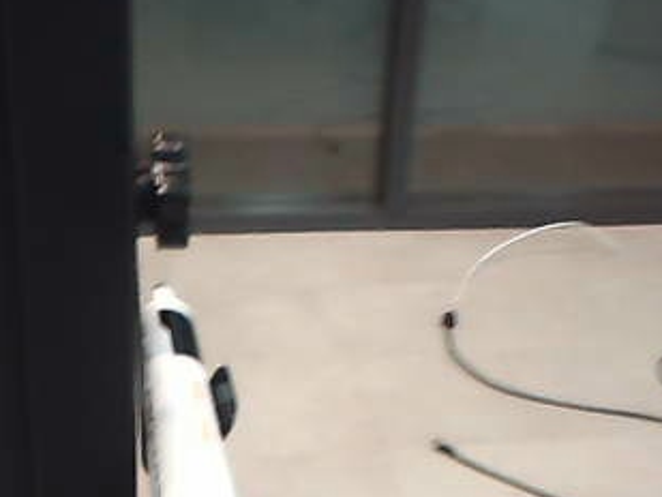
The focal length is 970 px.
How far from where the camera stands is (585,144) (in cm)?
251.2

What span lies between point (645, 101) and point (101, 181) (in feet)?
8.202

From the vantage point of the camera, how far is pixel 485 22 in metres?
2.311

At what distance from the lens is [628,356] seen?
197.9 cm

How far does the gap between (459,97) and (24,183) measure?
227.0 cm

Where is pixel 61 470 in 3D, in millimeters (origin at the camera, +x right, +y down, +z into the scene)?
(-52, 43, 184)

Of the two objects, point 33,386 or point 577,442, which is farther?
point 577,442

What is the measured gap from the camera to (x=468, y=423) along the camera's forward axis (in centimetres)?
170.0

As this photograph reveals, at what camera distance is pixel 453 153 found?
2.432 metres

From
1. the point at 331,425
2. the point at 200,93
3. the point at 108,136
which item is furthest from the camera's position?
the point at 200,93

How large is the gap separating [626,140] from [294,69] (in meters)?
0.880

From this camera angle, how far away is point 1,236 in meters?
0.167

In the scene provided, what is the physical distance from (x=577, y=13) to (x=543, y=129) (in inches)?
11.00

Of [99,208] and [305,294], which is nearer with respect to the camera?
[99,208]

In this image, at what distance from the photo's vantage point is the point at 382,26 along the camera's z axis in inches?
88.82

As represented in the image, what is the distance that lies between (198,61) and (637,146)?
113.9cm

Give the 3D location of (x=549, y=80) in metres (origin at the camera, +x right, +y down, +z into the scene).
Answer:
(0.520, -0.401, 2.414)

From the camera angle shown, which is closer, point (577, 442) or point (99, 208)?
point (99, 208)

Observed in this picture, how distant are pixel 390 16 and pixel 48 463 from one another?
214.8cm

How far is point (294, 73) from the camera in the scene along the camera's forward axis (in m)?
2.250

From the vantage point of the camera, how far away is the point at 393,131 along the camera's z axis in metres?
2.346

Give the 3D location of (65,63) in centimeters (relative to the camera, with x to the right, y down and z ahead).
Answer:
(-4.2, -3.0, 15.4)

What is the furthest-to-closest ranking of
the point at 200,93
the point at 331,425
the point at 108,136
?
1. the point at 200,93
2. the point at 331,425
3. the point at 108,136
